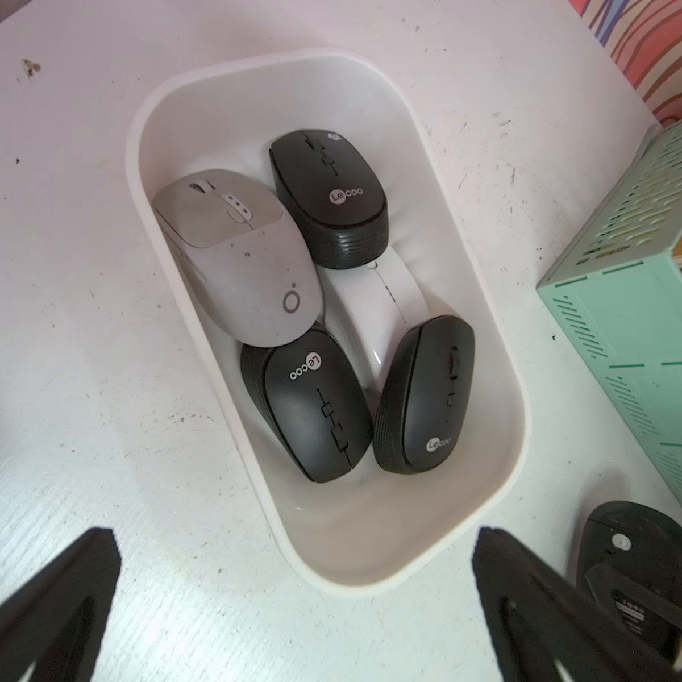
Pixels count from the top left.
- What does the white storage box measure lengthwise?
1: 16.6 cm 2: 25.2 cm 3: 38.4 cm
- 2: 25.2 cm
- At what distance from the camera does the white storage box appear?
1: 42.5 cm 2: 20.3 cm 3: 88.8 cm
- 2: 20.3 cm
